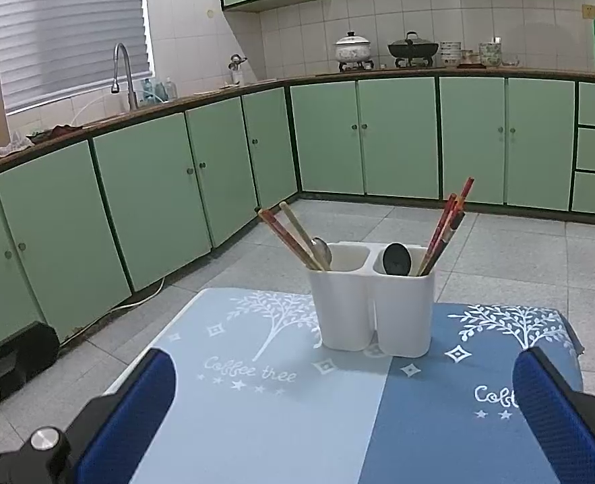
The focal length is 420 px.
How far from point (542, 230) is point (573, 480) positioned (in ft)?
6.830

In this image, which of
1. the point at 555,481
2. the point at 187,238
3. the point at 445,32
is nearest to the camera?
the point at 555,481

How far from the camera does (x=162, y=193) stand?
68.98 inches

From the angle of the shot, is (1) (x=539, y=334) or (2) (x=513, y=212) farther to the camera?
(2) (x=513, y=212)

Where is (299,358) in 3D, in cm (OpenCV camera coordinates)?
(0.1, 15.0, 51.8)

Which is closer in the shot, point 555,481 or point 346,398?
point 555,481

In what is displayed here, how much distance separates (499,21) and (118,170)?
7.429 feet

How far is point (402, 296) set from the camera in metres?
0.446

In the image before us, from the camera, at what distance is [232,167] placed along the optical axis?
2.116 metres

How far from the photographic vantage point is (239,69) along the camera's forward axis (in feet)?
8.738

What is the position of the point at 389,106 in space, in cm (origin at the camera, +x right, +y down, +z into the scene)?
(49.7, -74.6, 214.9)

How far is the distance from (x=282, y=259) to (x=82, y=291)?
931mm

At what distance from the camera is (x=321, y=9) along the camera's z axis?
2.625 meters

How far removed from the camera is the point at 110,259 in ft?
5.223

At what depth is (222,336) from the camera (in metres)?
0.588

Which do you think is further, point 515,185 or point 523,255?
point 515,185

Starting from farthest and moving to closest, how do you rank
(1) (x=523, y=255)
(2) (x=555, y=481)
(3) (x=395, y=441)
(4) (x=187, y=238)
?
(4) (x=187, y=238) → (1) (x=523, y=255) → (3) (x=395, y=441) → (2) (x=555, y=481)

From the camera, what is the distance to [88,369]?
52.83 inches

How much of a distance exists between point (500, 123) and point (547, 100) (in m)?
0.282

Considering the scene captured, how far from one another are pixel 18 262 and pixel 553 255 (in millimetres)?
2162

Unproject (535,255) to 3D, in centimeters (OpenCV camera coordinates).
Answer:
(103.8, 6.3, 159.6)

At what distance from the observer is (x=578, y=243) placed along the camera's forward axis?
1.622 metres

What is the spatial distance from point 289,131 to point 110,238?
1382 millimetres
